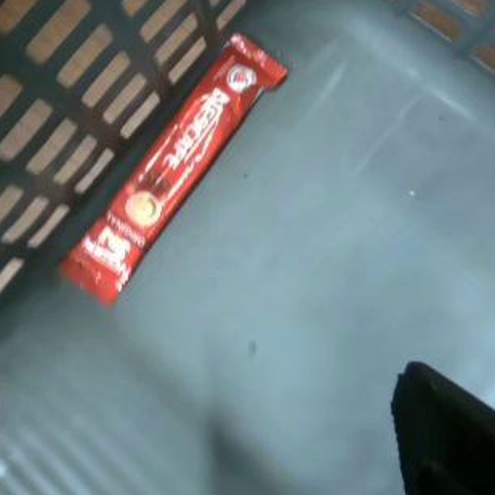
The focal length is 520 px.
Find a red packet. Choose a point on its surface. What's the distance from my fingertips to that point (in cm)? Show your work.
Where the fingertips would meet: pixel (191, 392), depth ≈ 9.5 cm
Red packet: pixel (101, 263), depth ≈ 27.3 cm
Forward = object depth − fingertip depth = 27.3 − 9.5 = 17.8 cm
Right of the fingertips ≈ -4.9 cm
Down from the fingertips ≈ -0.5 cm
Total distance = √(forward² + right² + down²) = √(17.8² + (-4.9)² + (-0.5)²) = 18.5 cm
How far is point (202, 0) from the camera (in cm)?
22.8
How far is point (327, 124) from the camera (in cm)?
27.2
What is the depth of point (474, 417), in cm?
7.1
